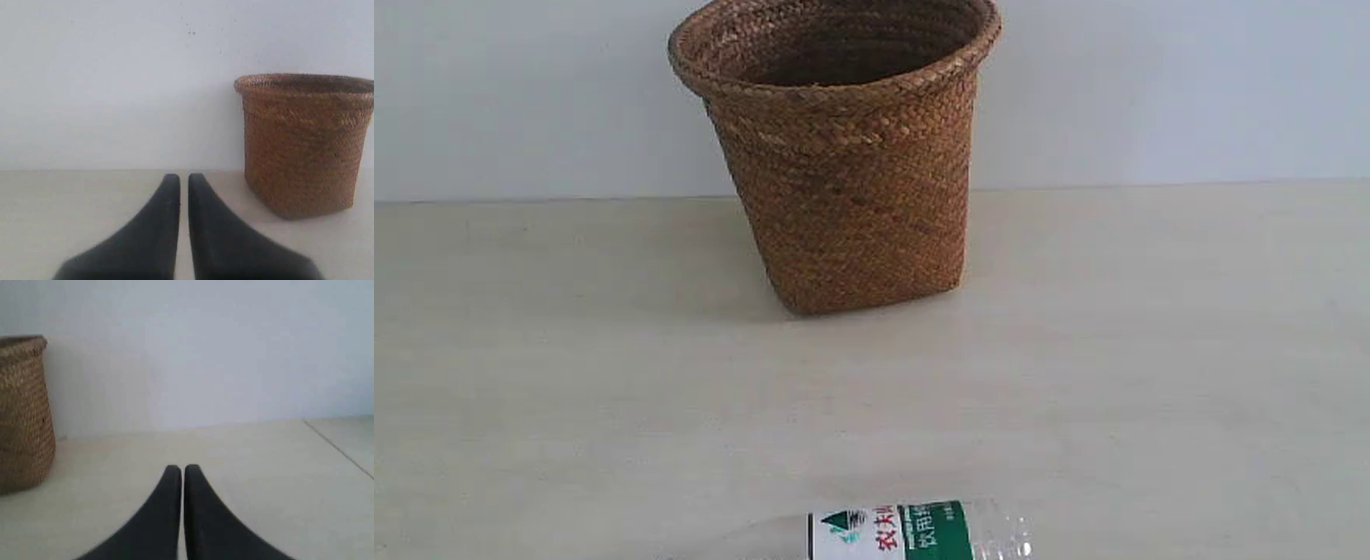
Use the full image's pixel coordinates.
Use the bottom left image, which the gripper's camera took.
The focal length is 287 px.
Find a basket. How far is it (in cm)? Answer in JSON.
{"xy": [23, 415], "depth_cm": 47.9}
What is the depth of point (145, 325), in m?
0.607
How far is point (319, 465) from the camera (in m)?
0.548
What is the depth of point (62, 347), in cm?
61.0
